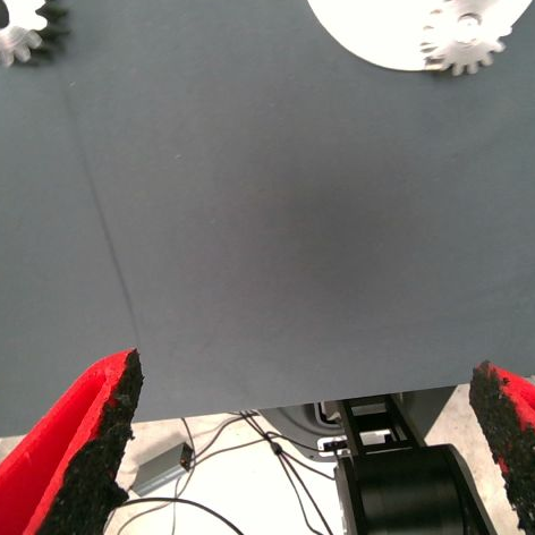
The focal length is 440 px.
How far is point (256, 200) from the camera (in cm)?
29.0
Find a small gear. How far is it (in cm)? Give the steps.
Position in the image: (464, 31)
Edge pixels: (424, 33), (509, 33)
Span in the image = 509 - 424 = 85 px
Actual span ~ 4.7 cm
Distance = focal length * actual span / span in the image = 440 * 4.7 / 85 = 24.3 cm
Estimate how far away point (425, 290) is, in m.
0.317
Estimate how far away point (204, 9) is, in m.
0.246
